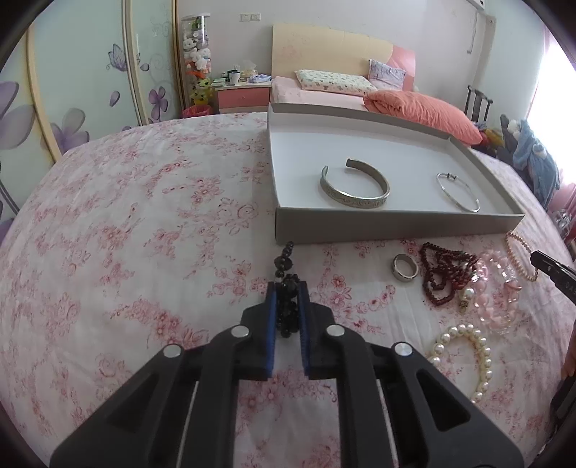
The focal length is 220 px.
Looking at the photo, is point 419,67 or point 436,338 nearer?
point 436,338

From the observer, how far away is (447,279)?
0.135 meters

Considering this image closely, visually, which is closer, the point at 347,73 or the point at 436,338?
the point at 436,338

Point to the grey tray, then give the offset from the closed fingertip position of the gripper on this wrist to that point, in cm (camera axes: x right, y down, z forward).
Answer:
(396, 220), offset (7.5, -4.5, 0.9)

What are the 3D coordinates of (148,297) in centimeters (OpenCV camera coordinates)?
(-9.0, 4.0, 11.9)

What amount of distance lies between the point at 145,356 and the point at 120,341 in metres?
0.022

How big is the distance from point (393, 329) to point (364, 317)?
21 millimetres

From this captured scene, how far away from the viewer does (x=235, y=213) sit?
170mm

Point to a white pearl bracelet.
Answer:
(464, 360)

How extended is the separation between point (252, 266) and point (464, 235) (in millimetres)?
205

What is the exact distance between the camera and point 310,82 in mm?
1389

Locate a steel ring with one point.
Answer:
(405, 266)

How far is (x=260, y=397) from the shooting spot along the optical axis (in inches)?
3.54

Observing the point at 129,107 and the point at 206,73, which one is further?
the point at 206,73

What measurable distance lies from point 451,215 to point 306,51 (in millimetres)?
2095

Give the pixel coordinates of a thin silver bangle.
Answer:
(459, 191)

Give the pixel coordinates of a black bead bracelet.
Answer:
(285,266)

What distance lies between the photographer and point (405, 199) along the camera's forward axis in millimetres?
195

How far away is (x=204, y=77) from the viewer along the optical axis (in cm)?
147.6

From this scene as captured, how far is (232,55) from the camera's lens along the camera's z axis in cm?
147.2

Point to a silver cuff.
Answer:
[355, 187]

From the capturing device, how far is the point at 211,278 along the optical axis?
132mm

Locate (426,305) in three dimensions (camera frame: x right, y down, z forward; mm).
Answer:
(97, 49, 127)
